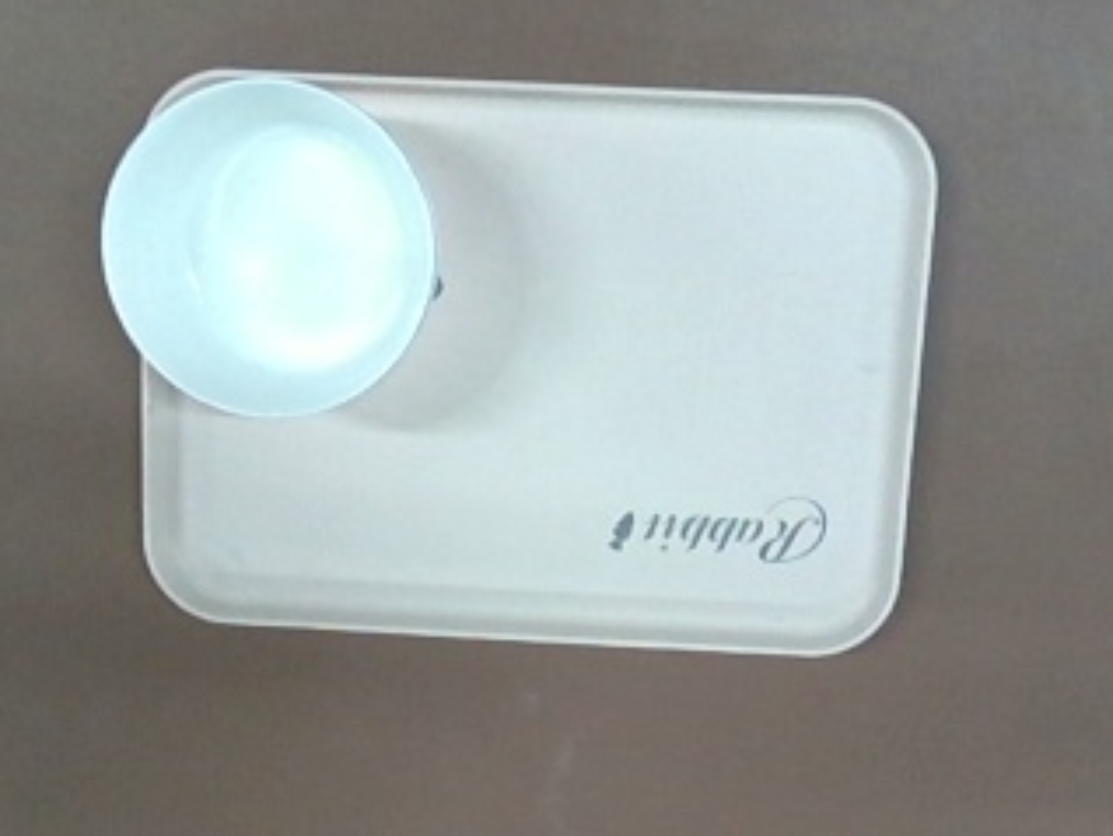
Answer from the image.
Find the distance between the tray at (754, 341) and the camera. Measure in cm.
53.5cm
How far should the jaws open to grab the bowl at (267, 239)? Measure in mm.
119mm
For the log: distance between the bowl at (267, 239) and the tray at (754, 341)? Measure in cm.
19.3cm
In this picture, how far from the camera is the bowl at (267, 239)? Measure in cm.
52.2cm
